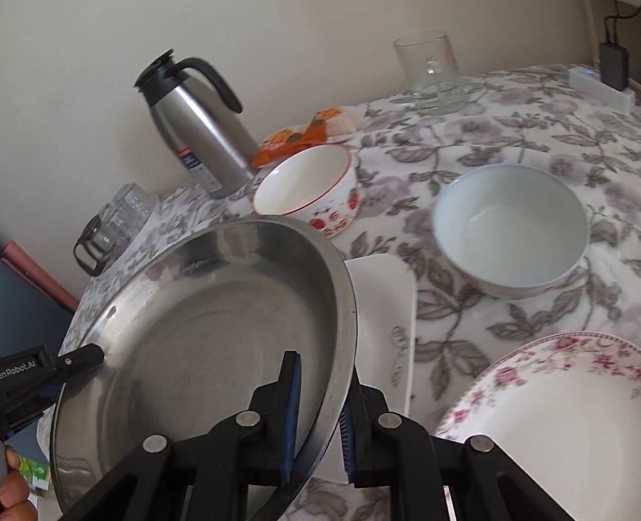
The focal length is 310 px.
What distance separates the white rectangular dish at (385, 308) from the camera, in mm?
I'd say 220 mm.
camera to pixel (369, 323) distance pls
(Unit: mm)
It's roughly 229 mm from the lens.
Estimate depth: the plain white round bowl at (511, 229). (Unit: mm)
202 mm, roughly.
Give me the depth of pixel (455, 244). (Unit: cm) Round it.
Close to 21 cm.
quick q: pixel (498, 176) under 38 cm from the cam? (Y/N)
Y
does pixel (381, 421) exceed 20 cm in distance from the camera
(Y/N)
N
